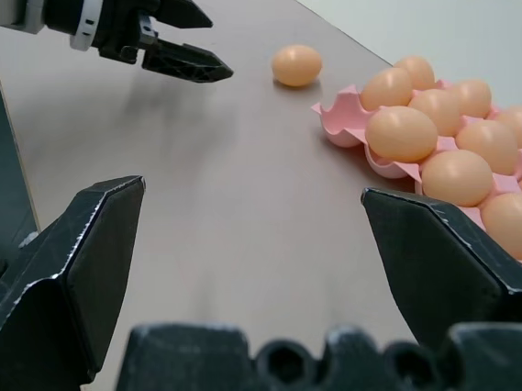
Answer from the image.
Planning a pinch grasp on the egg: how wide is it?
Around 1.9 inches.

